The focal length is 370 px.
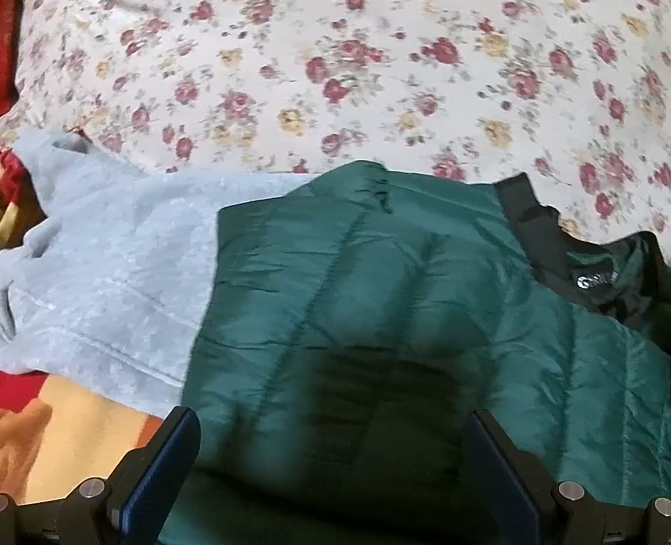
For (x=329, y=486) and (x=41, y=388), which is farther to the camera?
(x=41, y=388)

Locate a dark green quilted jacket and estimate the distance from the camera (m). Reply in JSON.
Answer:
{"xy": [396, 311], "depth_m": 0.183}

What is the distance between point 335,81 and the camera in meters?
0.293

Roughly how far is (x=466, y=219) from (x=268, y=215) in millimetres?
127

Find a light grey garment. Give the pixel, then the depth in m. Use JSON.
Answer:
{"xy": [107, 281], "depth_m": 0.209}

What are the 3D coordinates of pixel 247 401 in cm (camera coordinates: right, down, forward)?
(-4.0, 5.8, 15.8)

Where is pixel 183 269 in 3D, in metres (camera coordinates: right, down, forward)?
(-0.107, -0.004, 0.248)

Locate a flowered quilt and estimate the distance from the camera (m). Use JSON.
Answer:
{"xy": [396, 46], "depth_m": 0.278}

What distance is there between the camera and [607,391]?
161 mm

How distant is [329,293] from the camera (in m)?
0.187

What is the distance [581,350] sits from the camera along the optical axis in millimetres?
177

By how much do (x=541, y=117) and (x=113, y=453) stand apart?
15.65 inches

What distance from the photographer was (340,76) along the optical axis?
0.956 feet

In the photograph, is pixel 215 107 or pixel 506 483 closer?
pixel 506 483

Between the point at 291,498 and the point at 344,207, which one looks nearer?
the point at 291,498

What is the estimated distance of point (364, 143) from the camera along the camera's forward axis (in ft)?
0.976

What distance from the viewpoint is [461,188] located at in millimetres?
247

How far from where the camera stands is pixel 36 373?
0.189 m

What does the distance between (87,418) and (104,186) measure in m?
0.210

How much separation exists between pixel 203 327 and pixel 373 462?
10.5 centimetres
